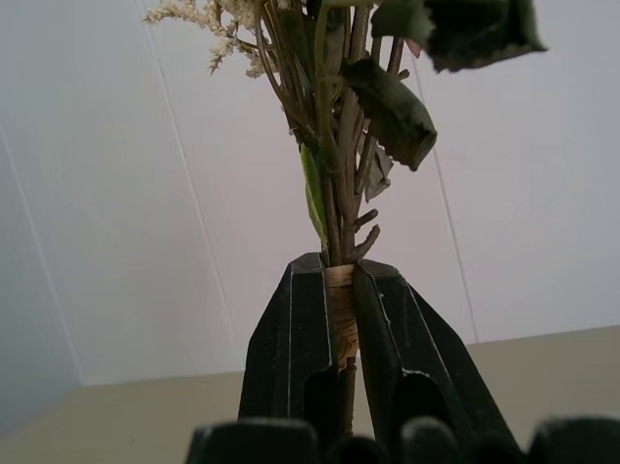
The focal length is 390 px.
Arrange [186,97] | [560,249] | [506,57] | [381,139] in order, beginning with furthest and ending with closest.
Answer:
[186,97] → [560,249] → [381,139] → [506,57]

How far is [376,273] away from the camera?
8.7cm

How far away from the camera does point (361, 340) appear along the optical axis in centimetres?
8.2

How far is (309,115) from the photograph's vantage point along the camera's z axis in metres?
0.090

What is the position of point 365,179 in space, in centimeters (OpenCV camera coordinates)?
(1.4, -1.3, 9.8)

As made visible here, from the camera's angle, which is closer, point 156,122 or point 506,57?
point 506,57

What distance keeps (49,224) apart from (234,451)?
0.911m

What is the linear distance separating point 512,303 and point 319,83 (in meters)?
0.563

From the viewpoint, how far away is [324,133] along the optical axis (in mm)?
88

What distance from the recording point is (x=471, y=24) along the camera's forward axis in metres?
0.068

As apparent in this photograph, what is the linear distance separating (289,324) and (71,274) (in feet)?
2.889

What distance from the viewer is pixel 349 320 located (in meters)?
0.097

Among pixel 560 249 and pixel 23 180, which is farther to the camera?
pixel 23 180

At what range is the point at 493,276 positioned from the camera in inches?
21.80

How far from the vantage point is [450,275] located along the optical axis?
1.873 ft

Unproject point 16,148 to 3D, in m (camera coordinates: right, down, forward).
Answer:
(-0.598, -0.170, 0.777)

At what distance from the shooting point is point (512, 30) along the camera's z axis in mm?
66

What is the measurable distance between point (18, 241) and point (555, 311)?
101.1cm

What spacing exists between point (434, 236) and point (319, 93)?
20.45 inches

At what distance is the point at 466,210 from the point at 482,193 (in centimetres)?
3.2

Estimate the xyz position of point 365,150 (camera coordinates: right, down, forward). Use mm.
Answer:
(14, -20, 95)

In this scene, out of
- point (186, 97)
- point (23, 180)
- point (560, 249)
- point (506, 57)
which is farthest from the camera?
point (23, 180)

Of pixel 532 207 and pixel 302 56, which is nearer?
pixel 302 56
